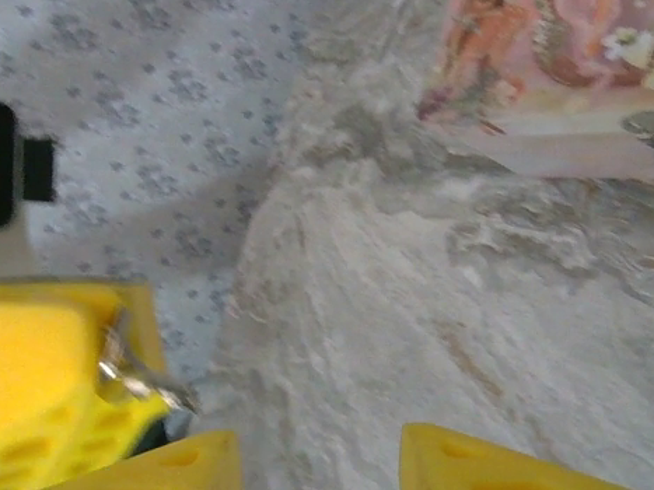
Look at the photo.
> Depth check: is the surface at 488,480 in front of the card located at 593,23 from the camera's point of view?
yes
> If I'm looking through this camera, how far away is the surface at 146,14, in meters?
0.604 meters
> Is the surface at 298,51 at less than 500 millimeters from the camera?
no
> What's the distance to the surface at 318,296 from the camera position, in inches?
18.6 inches
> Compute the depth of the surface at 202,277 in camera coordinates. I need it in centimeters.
66.9 centimeters
